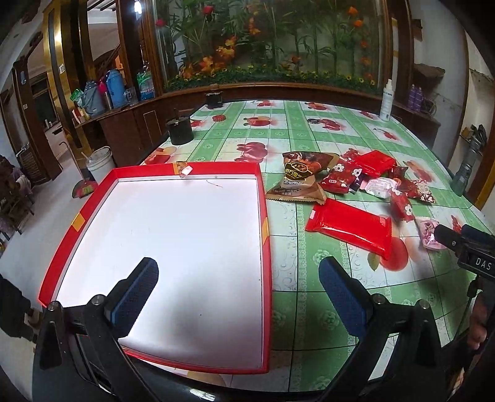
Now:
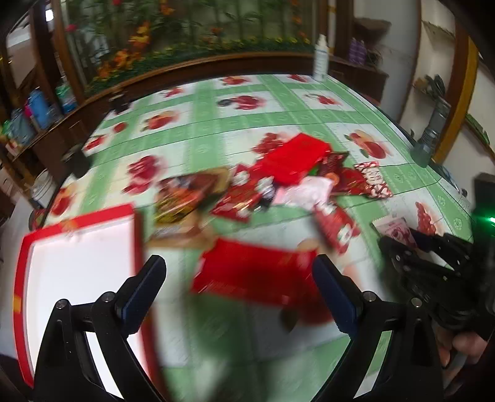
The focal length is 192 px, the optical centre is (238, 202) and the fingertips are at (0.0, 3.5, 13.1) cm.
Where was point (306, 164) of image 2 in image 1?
[382, 168]
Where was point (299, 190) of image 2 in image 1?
[377, 182]
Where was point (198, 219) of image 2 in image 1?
[315, 182]
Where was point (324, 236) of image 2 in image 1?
[393, 213]
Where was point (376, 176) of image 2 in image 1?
[424, 188]
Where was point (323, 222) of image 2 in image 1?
[395, 199]
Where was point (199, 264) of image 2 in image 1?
[312, 213]
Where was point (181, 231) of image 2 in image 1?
[304, 186]
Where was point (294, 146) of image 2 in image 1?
[373, 155]
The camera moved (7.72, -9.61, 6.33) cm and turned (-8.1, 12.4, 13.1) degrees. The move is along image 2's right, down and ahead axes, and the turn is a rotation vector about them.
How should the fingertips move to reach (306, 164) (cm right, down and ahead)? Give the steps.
Match in image 1: (382, 168)
Lens distortion: too large to triangulate
Depth by eye ≈ 21.5 cm
Right of the camera ≈ 8.2 cm
Down from the camera ≈ -4.6 cm
Offset = (right, down, depth) − fingertips = (8.2, -4.6, 21.5) − (0.0, 3.5, 13.1) = (8.2, -8.1, 8.4) cm
Would closing now pinch that exact spot? no
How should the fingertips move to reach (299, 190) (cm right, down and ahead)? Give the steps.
Match in image 1: (377, 182)
Lens distortion: too large to triangulate
Depth by eye ≈ 20.2 cm
Right of the camera ≈ 6.8 cm
Down from the camera ≈ -1.4 cm
Offset = (right, down, depth) − fingertips = (6.8, -1.4, 20.2) − (0.0, 3.5, 13.1) = (6.8, -4.9, 7.1) cm
Would closing now pinch that exact spot? no
